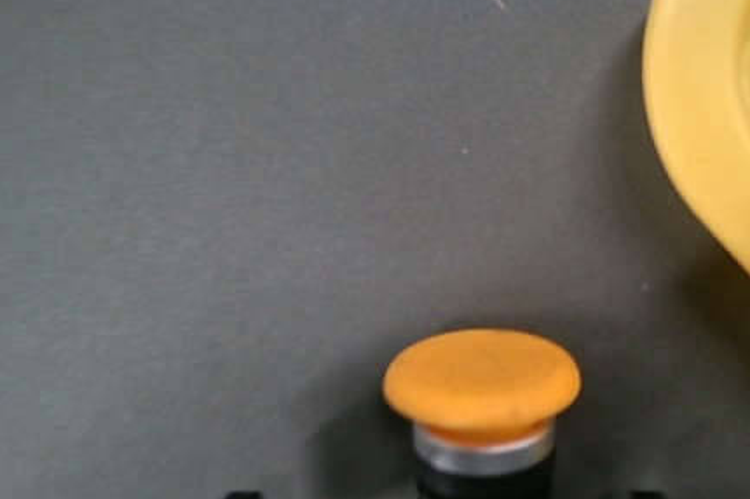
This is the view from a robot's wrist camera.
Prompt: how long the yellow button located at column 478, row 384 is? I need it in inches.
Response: 1.5 inches

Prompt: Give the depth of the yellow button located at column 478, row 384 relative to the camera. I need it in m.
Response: 0.128 meters

